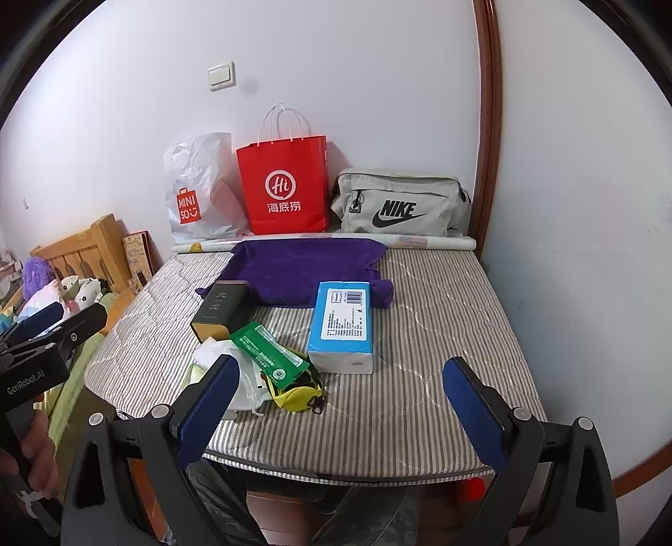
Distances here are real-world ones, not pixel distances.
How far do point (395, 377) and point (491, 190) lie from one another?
0.663m

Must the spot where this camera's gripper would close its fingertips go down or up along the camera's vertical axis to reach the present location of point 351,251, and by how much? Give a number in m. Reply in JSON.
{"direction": "up", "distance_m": 0.119}

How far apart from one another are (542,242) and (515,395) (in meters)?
0.372

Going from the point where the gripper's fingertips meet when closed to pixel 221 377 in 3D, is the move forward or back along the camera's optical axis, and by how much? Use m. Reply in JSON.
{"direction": "back", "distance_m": 0.039}

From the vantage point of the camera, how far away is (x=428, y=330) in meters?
0.443

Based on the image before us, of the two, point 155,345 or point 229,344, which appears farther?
point 155,345

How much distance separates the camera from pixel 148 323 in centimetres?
46.3

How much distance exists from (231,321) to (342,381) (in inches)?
7.98

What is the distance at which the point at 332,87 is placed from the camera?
22.62 inches

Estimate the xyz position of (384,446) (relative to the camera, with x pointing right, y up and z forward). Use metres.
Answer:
(0.056, -0.209, 0.288)

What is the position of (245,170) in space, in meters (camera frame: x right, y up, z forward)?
(-0.262, 0.313, 0.620)

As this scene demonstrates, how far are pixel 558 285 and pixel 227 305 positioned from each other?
0.669m

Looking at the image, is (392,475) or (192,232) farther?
(192,232)

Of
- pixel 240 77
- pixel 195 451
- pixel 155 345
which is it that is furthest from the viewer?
pixel 240 77

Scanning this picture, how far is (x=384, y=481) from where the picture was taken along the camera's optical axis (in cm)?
26.1

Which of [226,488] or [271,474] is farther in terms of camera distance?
[226,488]

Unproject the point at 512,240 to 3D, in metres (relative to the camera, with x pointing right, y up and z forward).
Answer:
(0.480, 0.128, 0.607)

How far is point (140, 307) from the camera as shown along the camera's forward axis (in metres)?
0.510

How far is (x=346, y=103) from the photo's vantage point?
60.4 cm

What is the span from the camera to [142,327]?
45.3 cm

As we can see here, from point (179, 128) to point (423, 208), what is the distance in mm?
819

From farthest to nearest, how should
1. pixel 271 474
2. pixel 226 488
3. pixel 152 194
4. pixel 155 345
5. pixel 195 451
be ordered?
1. pixel 152 194
2. pixel 155 345
3. pixel 226 488
4. pixel 271 474
5. pixel 195 451

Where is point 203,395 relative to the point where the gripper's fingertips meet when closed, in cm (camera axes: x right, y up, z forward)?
(-5.0, -0.2, -5.3)

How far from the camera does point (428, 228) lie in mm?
645

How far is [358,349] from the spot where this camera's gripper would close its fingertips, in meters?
0.221

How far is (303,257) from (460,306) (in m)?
0.384

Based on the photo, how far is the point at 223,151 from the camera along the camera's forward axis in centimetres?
59.4
